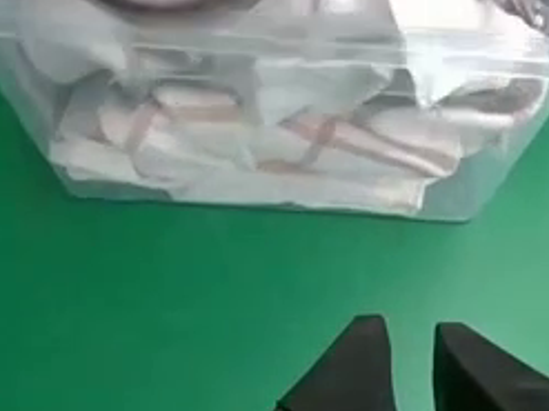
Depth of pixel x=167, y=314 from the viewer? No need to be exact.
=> 34 centimeters
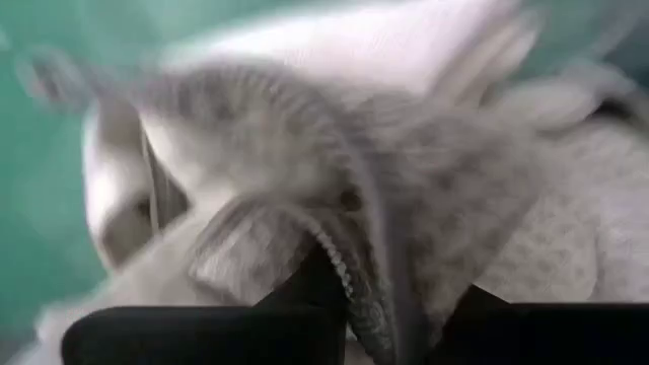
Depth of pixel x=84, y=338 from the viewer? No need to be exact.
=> 4 centimeters
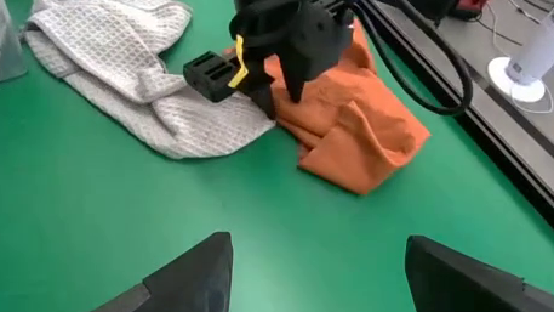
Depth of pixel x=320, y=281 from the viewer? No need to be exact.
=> 35 centimeters
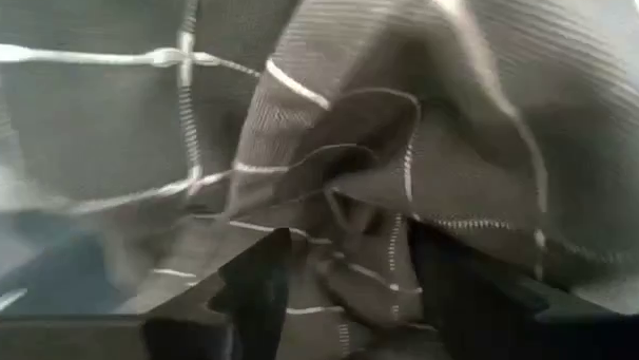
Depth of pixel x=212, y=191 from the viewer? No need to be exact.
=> 13 centimeters
